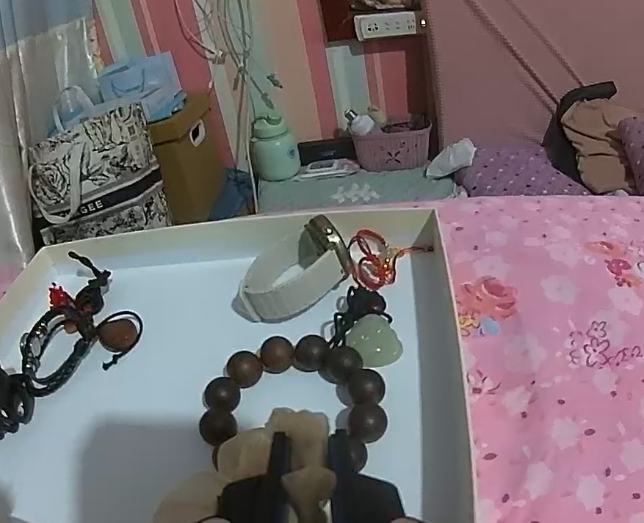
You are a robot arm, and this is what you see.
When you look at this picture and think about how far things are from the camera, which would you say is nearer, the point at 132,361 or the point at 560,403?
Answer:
The point at 560,403.
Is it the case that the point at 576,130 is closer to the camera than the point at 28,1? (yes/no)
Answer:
No.
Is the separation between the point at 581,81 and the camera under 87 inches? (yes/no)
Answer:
Yes.
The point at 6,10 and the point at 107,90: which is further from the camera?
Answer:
The point at 107,90.
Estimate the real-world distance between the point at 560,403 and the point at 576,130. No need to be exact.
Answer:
About 37 inches.
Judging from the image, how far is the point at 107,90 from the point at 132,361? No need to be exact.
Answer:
About 38 inches.
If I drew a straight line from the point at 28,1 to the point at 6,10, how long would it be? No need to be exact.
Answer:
About 6 inches.
